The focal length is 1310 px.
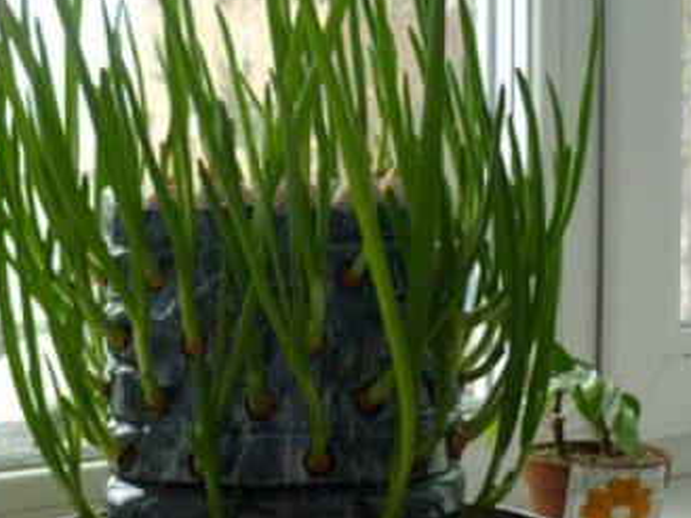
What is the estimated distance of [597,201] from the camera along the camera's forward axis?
997mm

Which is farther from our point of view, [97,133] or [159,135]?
[159,135]

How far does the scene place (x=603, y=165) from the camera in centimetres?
100

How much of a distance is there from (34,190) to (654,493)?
1.37ft

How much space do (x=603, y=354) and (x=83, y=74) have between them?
2.17 feet

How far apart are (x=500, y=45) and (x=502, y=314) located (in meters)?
0.50

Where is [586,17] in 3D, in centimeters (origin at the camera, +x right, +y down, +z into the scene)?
(17, -18, 97)

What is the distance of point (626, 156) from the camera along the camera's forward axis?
3.30 ft

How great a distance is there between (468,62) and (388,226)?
0.08 metres

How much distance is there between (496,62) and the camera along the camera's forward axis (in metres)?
0.96

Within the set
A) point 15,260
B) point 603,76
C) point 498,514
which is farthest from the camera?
point 603,76

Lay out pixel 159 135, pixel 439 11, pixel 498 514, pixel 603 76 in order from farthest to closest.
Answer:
pixel 603 76, pixel 159 135, pixel 498 514, pixel 439 11

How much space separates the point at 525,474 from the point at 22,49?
1.43ft

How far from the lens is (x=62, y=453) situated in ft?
1.63

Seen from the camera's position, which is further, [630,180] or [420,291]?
[630,180]

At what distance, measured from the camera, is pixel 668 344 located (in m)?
1.05

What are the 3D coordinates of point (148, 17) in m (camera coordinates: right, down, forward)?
(-0.12, -0.14, 0.76)

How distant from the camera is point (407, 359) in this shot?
0.42m

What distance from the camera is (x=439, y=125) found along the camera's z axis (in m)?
0.41

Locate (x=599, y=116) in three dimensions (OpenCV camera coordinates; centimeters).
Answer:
(19, -11, 99)

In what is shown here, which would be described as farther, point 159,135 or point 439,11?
point 159,135

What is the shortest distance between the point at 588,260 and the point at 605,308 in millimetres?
40

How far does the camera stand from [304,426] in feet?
1.44
